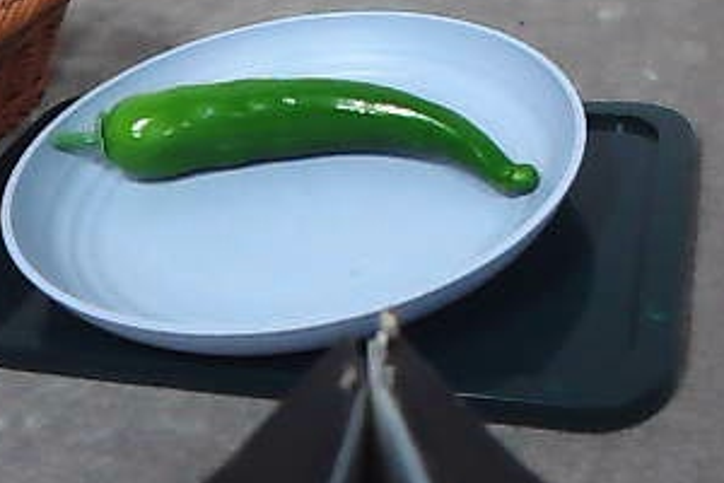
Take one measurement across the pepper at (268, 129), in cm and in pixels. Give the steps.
Actual size ≈ 14.1 cm
Opposite edges: (100, 123), (491, 139)
Size in the image = √((491 − 100)² + (139 − 123)²) = 391 px
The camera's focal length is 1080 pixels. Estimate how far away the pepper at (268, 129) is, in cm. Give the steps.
Depth = focal length × actual size ÷ size in the image = 1080 × 14.1 ÷ 391 = 38.9 cm
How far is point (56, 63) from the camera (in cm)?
52.4
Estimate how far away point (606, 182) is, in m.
0.38
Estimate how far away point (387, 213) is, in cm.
37.3
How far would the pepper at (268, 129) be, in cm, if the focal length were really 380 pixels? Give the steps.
Depth = focal length × actual size ÷ size in the image = 380 × 14.1 ÷ 391 = 13.7 cm
